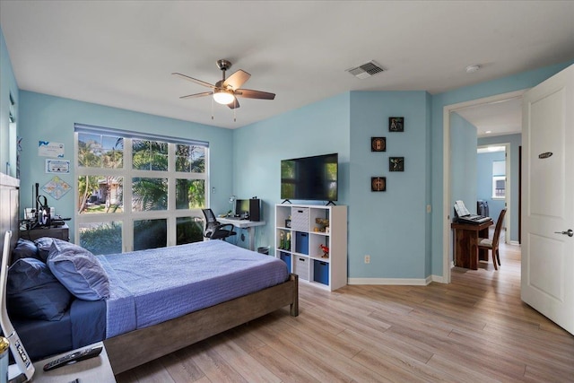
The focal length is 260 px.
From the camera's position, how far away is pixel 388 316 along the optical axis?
2752mm

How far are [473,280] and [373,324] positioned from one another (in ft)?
7.40

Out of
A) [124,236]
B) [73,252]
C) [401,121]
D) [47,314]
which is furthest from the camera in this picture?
[124,236]

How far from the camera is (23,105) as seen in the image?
3525mm

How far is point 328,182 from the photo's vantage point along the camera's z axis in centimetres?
369

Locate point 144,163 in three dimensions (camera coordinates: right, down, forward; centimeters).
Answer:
(-256, -50, 472)

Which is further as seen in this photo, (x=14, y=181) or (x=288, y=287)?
(x=288, y=287)

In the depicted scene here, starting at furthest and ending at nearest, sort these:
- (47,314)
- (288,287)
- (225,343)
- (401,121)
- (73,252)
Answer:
1. (401,121)
2. (288,287)
3. (225,343)
4. (73,252)
5. (47,314)

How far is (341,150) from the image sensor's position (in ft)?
12.4

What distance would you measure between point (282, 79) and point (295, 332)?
2.80 m

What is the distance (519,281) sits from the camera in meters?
3.74

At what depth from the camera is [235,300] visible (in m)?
2.31

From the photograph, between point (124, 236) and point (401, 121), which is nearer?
point (401, 121)

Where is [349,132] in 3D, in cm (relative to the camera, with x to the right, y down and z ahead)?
(87, -83, 367)

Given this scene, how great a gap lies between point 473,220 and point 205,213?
15.1 feet

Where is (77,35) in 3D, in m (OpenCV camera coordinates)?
(-1.83, -1.36, 2.29)

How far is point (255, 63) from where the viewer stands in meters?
2.79

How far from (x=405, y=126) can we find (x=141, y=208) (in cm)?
452

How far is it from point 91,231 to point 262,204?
2825 millimetres

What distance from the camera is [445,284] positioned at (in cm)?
364

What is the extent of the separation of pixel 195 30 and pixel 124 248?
3800 millimetres

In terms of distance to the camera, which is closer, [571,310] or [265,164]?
[571,310]

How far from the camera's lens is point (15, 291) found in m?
1.50
